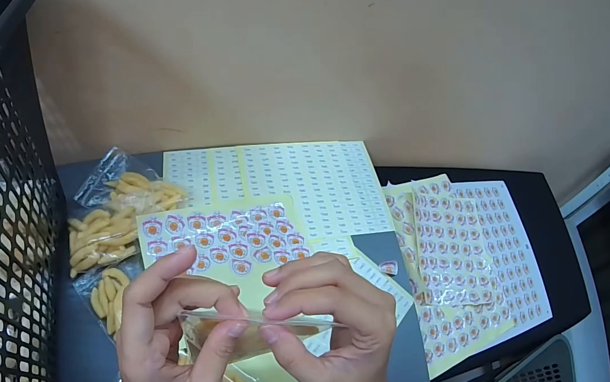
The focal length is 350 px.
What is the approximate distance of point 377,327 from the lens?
0.18 meters

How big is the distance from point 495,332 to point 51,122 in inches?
31.02

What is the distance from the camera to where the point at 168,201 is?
0.43m

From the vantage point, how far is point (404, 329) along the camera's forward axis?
43.1 centimetres

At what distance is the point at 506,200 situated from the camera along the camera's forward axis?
721 mm

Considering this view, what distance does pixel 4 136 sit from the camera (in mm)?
192

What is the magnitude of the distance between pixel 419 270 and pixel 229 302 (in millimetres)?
458

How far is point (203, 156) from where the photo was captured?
0.50 metres

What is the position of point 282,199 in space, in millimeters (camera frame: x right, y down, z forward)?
(-32, 11, 492)

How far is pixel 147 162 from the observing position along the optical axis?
0.47 meters

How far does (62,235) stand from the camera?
14.64 inches

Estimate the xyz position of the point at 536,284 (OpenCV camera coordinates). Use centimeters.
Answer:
(51.7, 17.2, 62.2)

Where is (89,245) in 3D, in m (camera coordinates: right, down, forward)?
(-0.260, 0.061, 0.362)

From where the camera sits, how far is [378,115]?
574 mm
